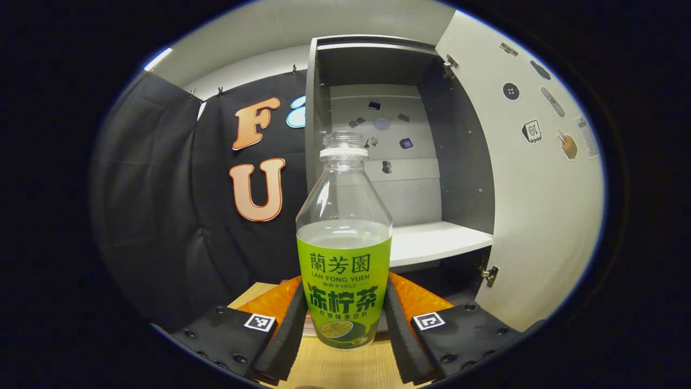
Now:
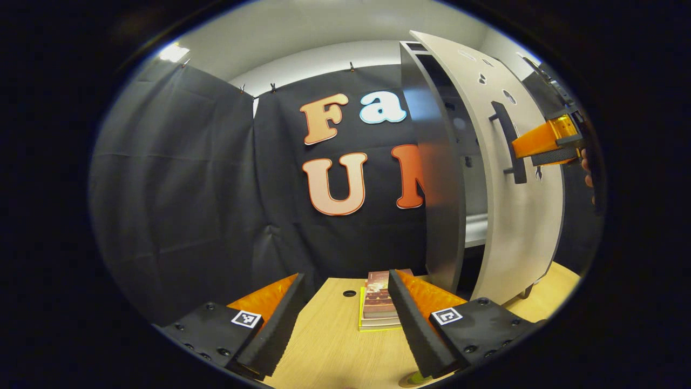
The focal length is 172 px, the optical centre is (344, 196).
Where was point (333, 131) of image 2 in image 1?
[259, 136]
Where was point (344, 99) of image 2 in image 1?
[276, 103]
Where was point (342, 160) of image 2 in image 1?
[262, 165]
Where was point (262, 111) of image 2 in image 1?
[206, 115]
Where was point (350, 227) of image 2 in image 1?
[271, 233]
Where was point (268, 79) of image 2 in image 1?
[217, 83]
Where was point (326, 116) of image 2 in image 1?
[256, 121]
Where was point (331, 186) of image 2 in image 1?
[252, 191]
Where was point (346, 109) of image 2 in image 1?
[275, 113]
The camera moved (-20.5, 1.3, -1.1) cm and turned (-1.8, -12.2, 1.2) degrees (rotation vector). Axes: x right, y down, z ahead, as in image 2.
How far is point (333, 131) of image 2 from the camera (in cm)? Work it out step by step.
Same point in image 1: (259, 136)
Lens distortion: too large to triangulate
Estimated depth ~ 77.6 cm
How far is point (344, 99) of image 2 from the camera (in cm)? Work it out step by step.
Same point in image 1: (276, 103)
Lens distortion: too large to triangulate
Estimated depth ~ 76.0 cm
